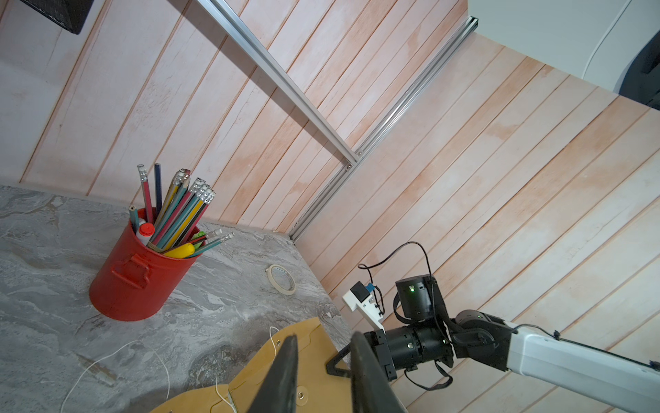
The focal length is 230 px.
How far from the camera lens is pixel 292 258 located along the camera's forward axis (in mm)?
762

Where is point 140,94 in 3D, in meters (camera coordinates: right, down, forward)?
(-0.310, -0.186, 0.391)

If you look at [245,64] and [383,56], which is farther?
[383,56]

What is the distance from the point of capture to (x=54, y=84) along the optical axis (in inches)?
12.78

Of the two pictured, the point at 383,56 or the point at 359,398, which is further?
the point at 383,56

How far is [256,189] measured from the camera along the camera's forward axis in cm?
68.6

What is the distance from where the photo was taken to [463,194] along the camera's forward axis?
709 mm

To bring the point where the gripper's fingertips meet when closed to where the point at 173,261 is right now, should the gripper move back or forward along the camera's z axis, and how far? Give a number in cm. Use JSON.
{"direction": "forward", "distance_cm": 19.2}

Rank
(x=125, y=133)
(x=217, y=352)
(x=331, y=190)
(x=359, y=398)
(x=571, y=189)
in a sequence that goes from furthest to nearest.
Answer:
(x=331, y=190)
(x=571, y=189)
(x=125, y=133)
(x=217, y=352)
(x=359, y=398)

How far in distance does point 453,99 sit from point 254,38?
0.66 meters

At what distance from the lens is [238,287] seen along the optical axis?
496mm

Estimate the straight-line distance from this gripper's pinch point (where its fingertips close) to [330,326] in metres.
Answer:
0.59

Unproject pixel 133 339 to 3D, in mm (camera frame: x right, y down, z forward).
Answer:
(-245, 154, 297)

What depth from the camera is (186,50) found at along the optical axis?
15.51 inches

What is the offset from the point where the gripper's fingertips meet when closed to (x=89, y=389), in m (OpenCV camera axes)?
(-0.244, 0.122, 0.143)

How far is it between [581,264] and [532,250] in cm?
9.5

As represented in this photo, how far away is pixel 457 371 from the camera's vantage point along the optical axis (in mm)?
645

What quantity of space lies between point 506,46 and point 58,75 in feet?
3.46

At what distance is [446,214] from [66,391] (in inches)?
32.38

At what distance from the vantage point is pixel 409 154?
0.80m

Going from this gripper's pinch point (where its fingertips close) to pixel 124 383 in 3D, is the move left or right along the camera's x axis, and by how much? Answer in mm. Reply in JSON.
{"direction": "left", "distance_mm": 226}

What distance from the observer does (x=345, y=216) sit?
87.0cm

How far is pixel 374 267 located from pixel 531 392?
18.74 inches

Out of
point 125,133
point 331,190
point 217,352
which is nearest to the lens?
point 217,352

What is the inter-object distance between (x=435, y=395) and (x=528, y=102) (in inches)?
32.75

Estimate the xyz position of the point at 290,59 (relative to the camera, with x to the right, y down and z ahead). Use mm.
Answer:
(-73, -314, 511)

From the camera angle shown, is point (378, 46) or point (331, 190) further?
point (331, 190)
